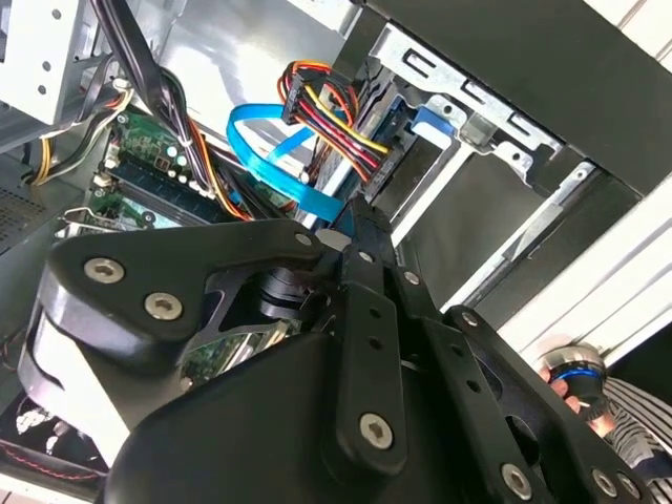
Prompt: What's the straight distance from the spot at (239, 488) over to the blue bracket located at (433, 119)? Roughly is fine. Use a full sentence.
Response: The direct distance between the spot at (239, 488) and the blue bracket located at (433, 119) works out to 15 centimetres.

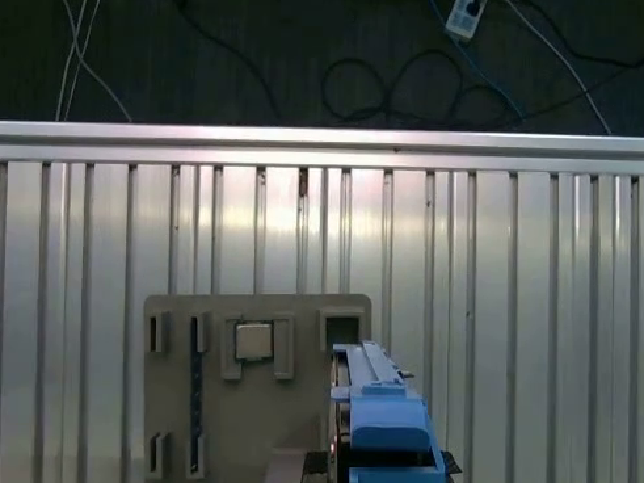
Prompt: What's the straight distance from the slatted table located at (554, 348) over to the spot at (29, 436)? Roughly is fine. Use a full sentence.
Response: The direct distance between the slatted table located at (554, 348) and the spot at (29, 436) works out to 50 centimetres.

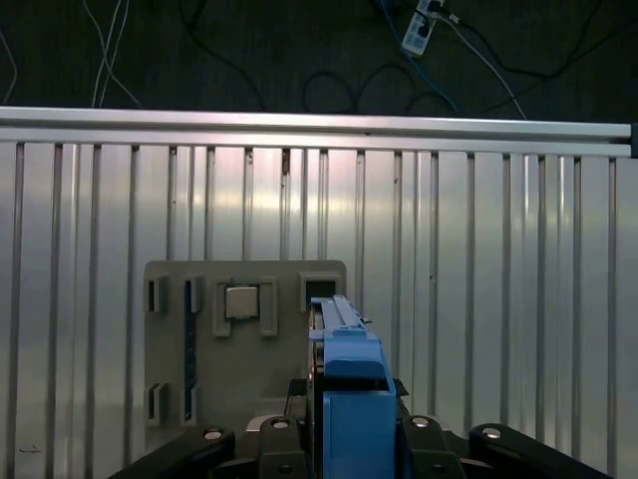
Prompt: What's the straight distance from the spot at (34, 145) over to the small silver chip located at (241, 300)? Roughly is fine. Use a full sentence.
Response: The direct distance between the spot at (34, 145) and the small silver chip located at (241, 300) works out to 28 centimetres.

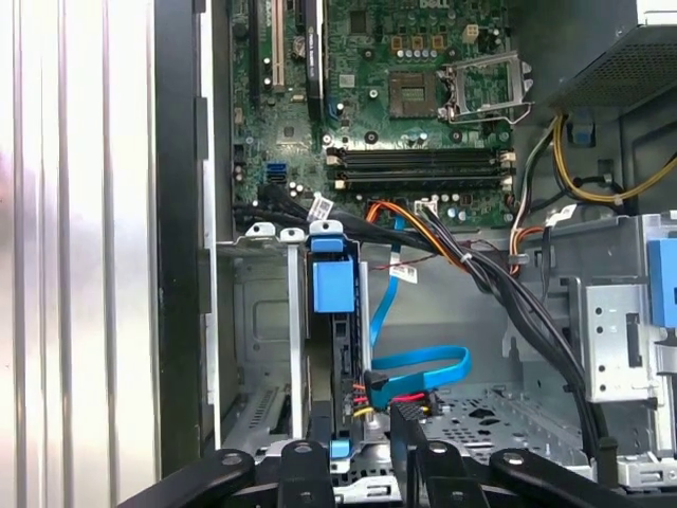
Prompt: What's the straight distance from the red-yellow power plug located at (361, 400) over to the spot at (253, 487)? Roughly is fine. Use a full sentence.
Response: The direct distance between the red-yellow power plug located at (361, 400) and the spot at (253, 487) works out to 12 centimetres.

